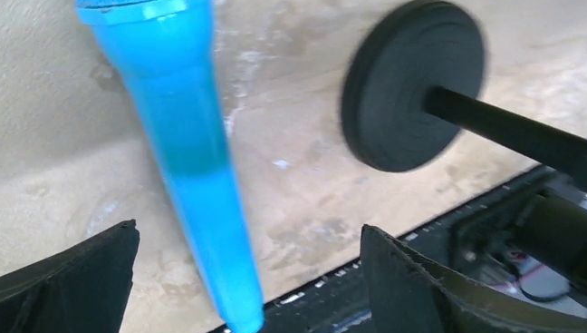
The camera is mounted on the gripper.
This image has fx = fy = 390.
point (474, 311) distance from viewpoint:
0.07m
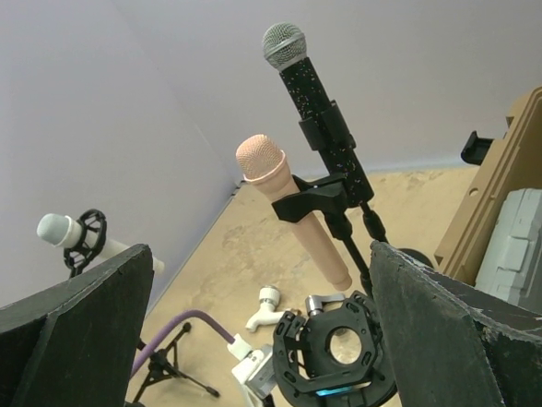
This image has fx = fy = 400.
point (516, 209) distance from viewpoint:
0.46m
